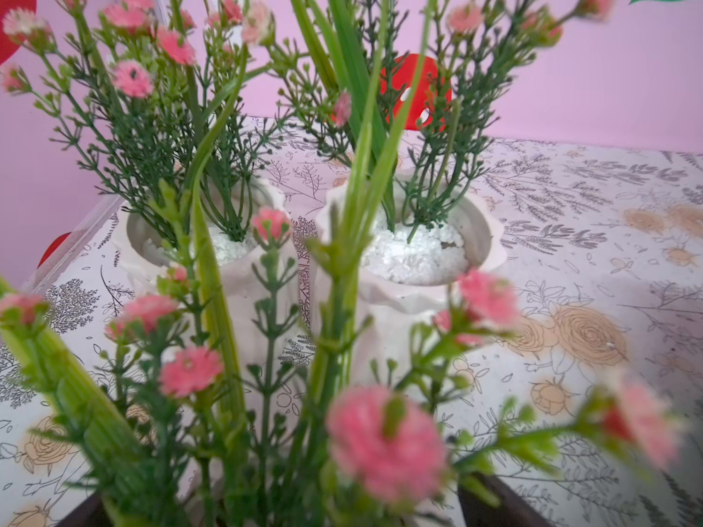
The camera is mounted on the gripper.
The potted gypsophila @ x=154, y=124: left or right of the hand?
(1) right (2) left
(2)
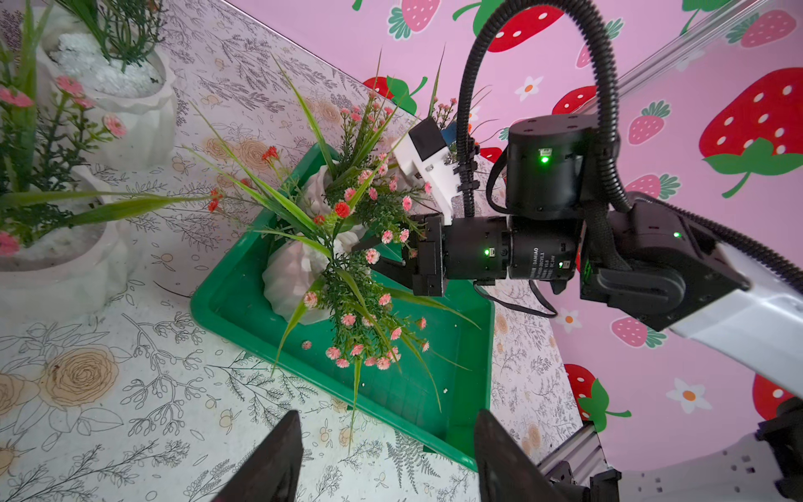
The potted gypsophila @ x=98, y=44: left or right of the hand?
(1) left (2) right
(1)
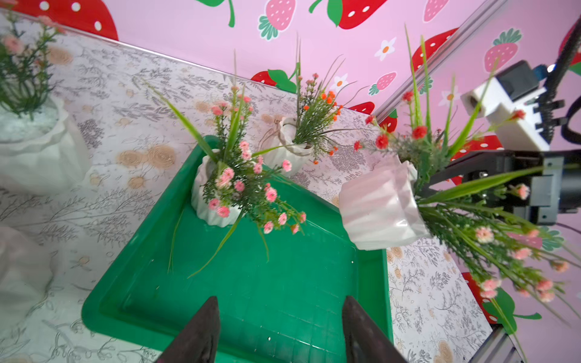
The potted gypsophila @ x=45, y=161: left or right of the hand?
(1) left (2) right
(1)
